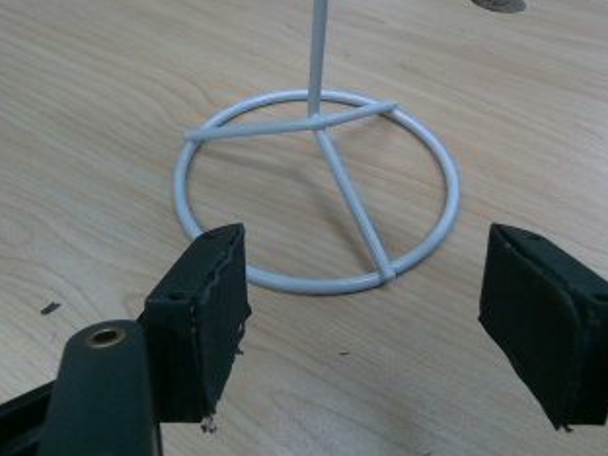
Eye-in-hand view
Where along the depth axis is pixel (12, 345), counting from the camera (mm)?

152 millimeters

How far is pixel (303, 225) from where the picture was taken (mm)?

189 millimeters

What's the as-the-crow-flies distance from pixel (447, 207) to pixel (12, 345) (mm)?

179 millimeters

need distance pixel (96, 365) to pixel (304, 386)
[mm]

94 millimeters

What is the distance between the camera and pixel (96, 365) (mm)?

61 millimeters

